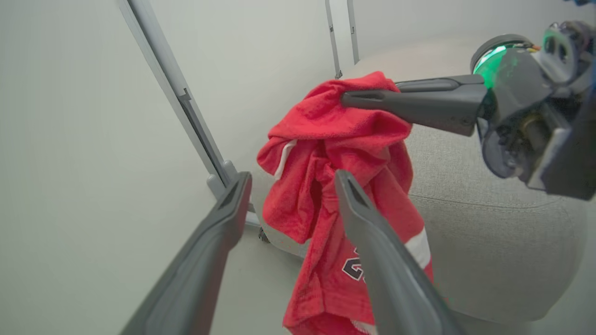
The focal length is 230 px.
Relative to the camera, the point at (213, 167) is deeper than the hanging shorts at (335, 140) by 58.1 cm.
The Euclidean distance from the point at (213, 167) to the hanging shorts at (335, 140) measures 65.6 cm.
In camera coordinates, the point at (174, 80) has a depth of 61.1 cm.
